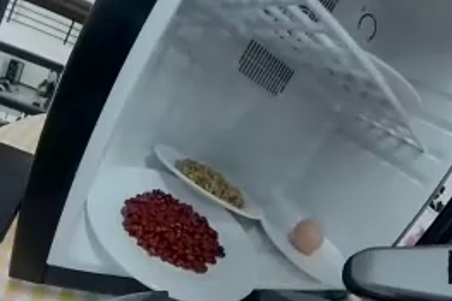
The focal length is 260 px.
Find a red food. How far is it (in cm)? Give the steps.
Location: (160, 222)
Edge pixels: (130, 198), (212, 264)
Apparent size = √((212 − 130)² + (264 − 198)²) = 105 px
Actual size ≈ 8.4 cm
Distance from the camera = focal length × actual size ÷ apparent size = 260 × 8.4 ÷ 105 = 20.8 cm
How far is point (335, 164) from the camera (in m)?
0.410
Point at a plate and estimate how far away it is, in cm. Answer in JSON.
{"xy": [126, 186], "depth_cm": 21.8}
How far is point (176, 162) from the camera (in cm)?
30.6
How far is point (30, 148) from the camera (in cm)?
30.2
